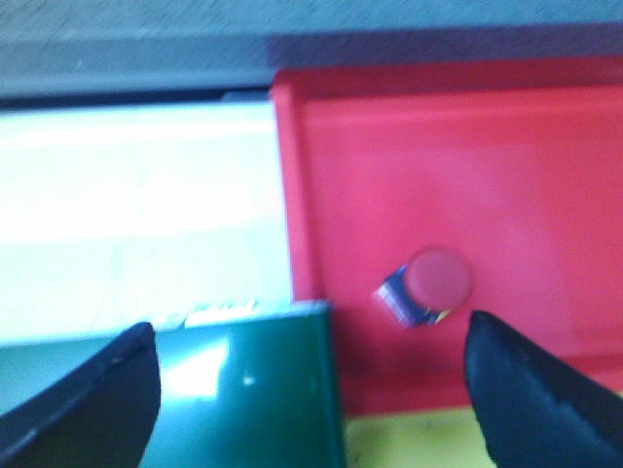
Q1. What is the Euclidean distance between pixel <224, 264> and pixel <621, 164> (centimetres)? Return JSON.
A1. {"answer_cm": 31.6}

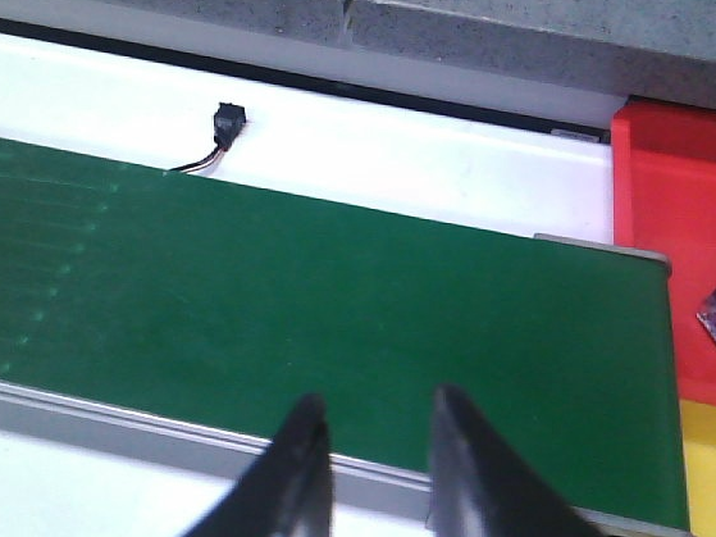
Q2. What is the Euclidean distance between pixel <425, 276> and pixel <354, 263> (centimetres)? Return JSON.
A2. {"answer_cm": 4.0}

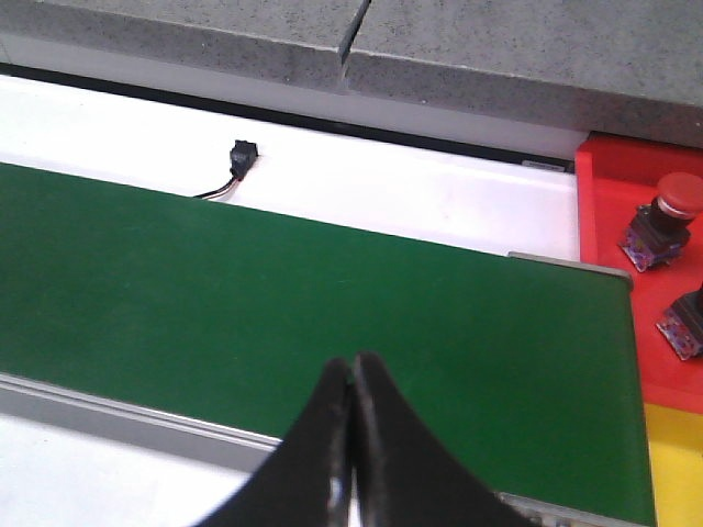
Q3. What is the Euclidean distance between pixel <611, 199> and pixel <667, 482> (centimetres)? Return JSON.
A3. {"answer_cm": 24.5}

